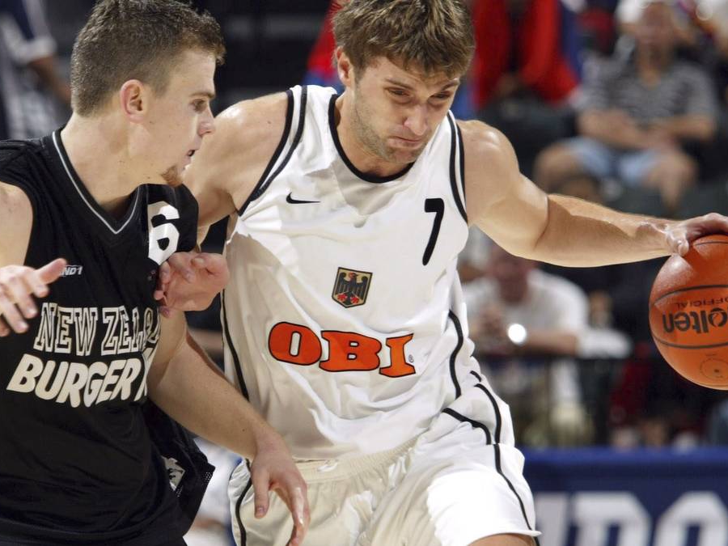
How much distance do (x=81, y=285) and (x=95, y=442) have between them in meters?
0.41

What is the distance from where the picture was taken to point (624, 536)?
10.6m

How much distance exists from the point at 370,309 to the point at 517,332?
5.55 metres

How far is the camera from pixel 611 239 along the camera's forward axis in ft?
23.6

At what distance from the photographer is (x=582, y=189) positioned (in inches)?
547

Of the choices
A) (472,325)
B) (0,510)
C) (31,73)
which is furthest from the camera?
(31,73)

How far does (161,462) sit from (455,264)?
3.89 ft

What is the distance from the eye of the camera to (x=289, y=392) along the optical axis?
6.91 metres

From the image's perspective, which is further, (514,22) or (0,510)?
(514,22)

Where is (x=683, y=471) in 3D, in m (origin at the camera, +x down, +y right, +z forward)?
(0.86, 1.38, 10.58)

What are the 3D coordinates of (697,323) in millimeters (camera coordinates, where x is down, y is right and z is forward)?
(141, 922, 6759)

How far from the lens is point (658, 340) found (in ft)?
23.0

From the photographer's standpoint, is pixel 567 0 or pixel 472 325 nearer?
pixel 472 325

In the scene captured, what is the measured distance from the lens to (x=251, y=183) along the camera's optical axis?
6.76 metres

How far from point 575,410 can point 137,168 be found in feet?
20.6

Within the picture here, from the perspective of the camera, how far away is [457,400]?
7.07m

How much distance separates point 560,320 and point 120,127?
739 cm

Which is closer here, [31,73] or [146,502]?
[146,502]

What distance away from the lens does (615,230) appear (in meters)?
7.17

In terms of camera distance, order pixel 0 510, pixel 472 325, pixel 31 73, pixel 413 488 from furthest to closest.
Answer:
pixel 31 73, pixel 472 325, pixel 413 488, pixel 0 510

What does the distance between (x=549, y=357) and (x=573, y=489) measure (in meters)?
1.15

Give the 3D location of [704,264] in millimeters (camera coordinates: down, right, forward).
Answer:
(-25, 942, 6775)

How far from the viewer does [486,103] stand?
16.0m
